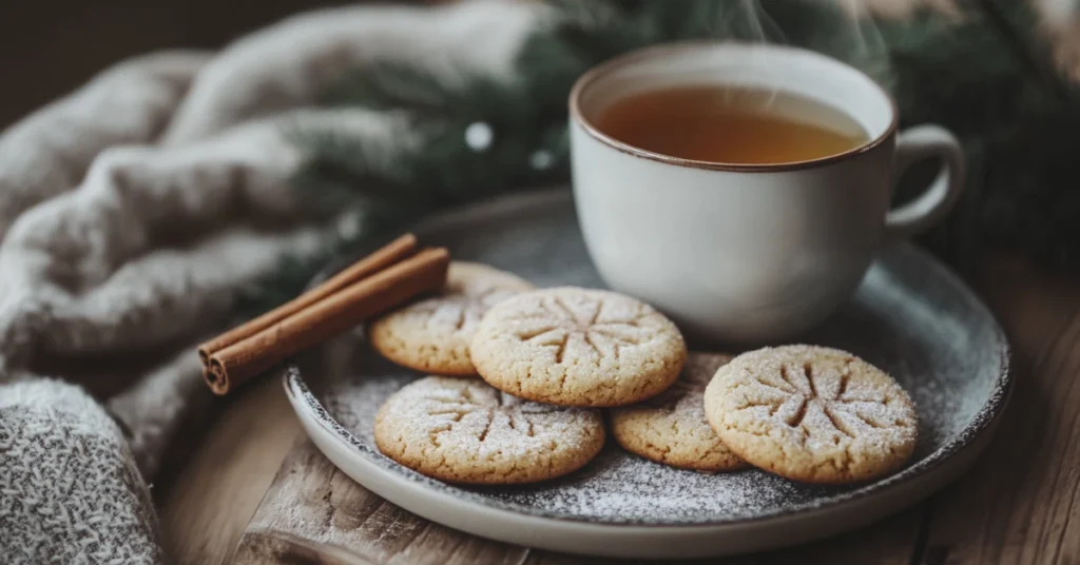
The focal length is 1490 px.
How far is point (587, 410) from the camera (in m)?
0.43
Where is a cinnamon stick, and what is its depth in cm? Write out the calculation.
Location: (325, 315)
Edge pixels: (205, 374), (448, 255)
Size in the image = sqrt((448 - 205)**2 + (374 - 255)**2) = 271 px
Physical size ~ 8.5 cm
Depth = focal length * physical size / size in the image = 1490 * 8.5 / 271 = 46.7 cm
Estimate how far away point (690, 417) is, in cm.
42.4
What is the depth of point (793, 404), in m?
0.41
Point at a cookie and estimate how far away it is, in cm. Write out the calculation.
Location: (483, 433)
Edge pixels: (374, 423), (601, 446)
Size in the image = sqrt((601 - 374)**2 + (446 - 423)**2) = 228 px
Physical size ~ 6.4 cm
Depth = focal length * physical size / size in the image = 1490 * 6.4 / 228 = 41.8 cm
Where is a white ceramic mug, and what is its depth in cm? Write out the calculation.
Location: (746, 209)
Edge pixels: (574, 192), (956, 196)
Size in the image = sqrt((956 - 574)**2 + (196 - 192)**2) = 382 px
Physical size ~ 11.7 cm
Depth = focal length * physical size / size in the image = 1490 * 11.7 / 382 = 45.6 cm
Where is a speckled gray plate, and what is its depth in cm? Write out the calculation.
Location: (653, 492)
Edge pixels: (302, 417), (1003, 401)
Size in the image = sqrt((1003 - 302)**2 + (417 - 401)**2) = 701 px
Physical size ~ 20.0 cm
Depth = focal length * physical size / size in the image = 1490 * 20.0 / 701 = 42.5 cm
